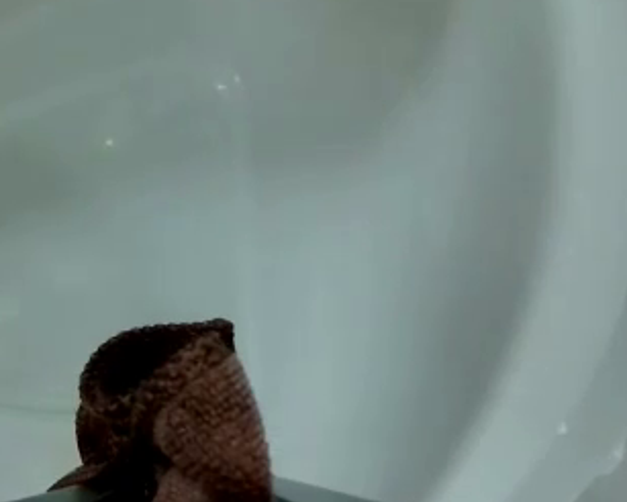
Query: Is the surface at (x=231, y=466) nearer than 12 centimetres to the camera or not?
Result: Yes.
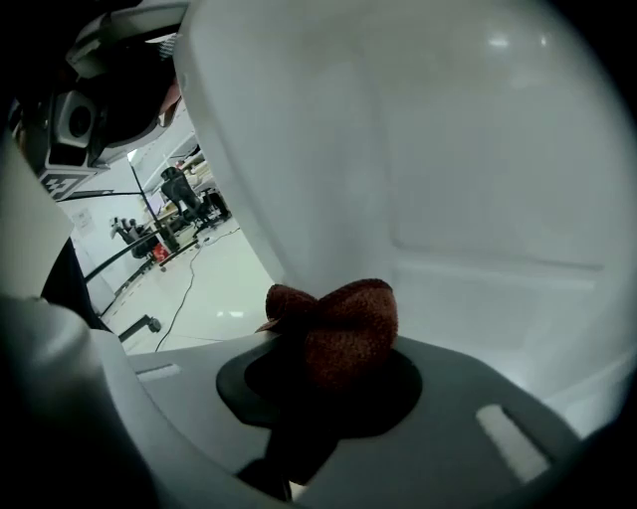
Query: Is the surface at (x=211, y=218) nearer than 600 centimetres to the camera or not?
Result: Yes.
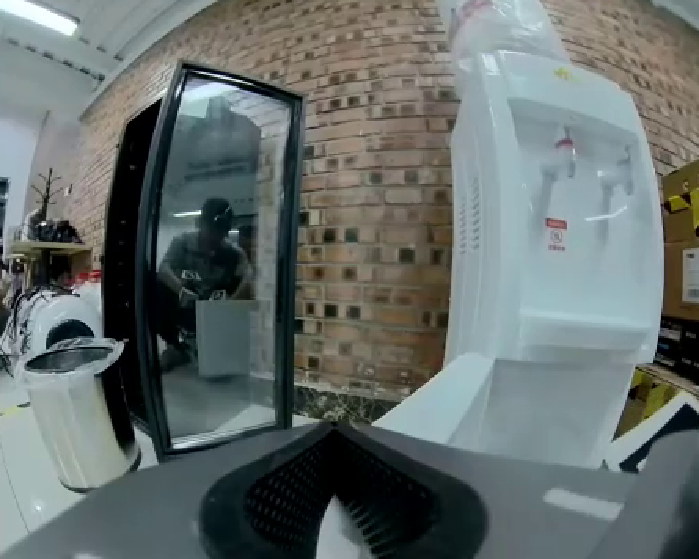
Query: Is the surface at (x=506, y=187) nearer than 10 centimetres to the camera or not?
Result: No.
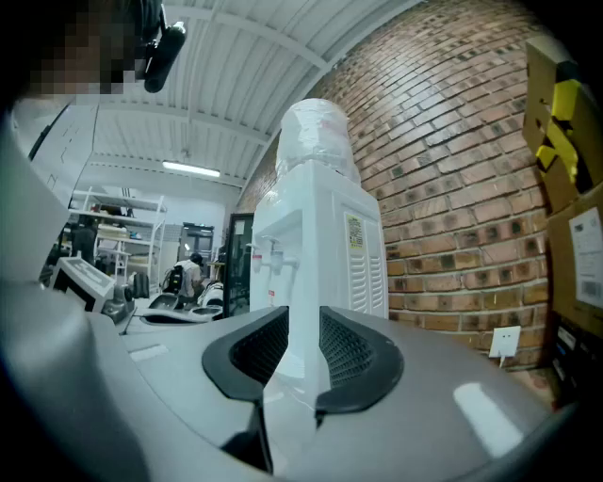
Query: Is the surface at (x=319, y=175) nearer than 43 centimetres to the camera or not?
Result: Yes.
